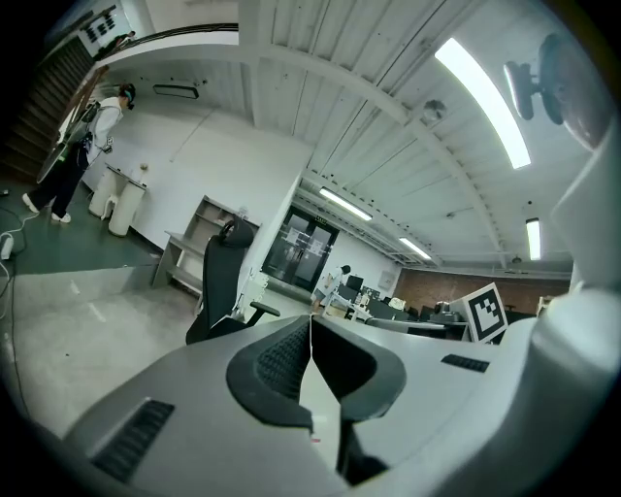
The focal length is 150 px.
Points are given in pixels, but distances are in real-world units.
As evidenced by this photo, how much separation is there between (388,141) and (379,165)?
468 millimetres

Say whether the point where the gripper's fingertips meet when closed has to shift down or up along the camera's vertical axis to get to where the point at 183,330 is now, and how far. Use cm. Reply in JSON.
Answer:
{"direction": "down", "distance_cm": 77.0}

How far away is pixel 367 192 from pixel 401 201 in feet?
2.260

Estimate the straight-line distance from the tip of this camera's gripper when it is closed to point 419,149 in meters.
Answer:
2.241

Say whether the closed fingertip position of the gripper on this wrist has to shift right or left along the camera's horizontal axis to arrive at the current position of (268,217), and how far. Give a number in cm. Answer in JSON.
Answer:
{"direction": "left", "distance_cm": 55.9}

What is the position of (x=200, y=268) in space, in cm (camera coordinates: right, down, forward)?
(-143.6, 29.6, 166.6)

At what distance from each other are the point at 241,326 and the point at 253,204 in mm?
1514

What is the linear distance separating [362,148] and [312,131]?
0.773m

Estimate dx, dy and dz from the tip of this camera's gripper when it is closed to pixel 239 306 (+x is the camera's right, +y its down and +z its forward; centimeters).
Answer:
(-104.9, 84.6, 186.2)

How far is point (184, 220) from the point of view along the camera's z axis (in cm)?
164.8

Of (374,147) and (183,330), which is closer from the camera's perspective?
(183,330)

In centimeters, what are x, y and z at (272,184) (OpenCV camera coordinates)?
(-52.1, -86.9, 194.9)

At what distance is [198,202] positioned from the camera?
170.0 centimetres

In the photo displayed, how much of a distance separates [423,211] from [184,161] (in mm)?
4207

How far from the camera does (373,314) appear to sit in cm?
195.8

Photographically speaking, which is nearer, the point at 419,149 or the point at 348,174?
the point at 419,149

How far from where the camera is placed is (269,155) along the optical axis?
1.951m

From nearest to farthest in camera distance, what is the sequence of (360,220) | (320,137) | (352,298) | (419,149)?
1. (419,149)
2. (320,137)
3. (352,298)
4. (360,220)

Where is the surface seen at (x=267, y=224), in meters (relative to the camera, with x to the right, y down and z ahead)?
(-0.561, -0.289, 1.917)

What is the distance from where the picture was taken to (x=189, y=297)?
62.45 inches

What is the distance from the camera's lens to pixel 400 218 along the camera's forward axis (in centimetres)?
301.5

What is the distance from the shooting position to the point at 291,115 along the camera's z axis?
1693 mm

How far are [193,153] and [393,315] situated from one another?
3.667 metres

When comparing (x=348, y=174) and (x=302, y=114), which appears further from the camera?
(x=348, y=174)

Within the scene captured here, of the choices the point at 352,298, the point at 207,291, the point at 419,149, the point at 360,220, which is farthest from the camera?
the point at 360,220

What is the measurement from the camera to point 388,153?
5.526ft

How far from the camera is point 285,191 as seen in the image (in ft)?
6.538
